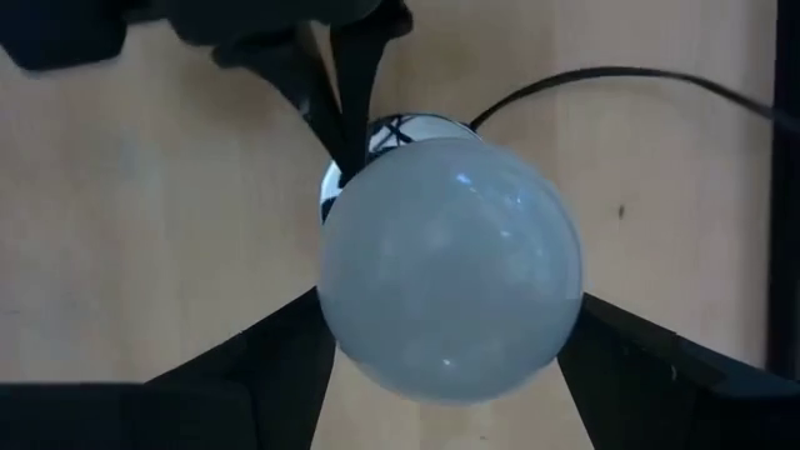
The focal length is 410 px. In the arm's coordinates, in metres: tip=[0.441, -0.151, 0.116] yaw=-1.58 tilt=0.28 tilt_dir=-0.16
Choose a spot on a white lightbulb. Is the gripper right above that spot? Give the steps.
White lightbulb: at (451, 270)
Where the gripper would land: (442, 296)
Gap right in the image: about -0.002 m
Gap up in the image: about 0.013 m
Image right, in the arm's axes = (cos(yaw), sin(yaw)) = (cos(-1.58), sin(-1.58)) = (-0.009, -1.000)
Image up, in the arm's axes = (-sin(yaw), cos(yaw)) = (1.000, -0.009)
Move = gap right * image right + gap up * image up = -0.002 * (-0.009, -1.000) + 0.013 * (1.000, -0.009) = (0.013, 0.002) m
Goal = tip + move = (0.441, -0.151) + (0.013, 0.002) = (0.454, -0.149) m
Distance to move = sqrt(0.013^2 + 0.002^2) = 0.013 m
Lined up (within 0.02 m)? 0.013 < 0.02, so yes
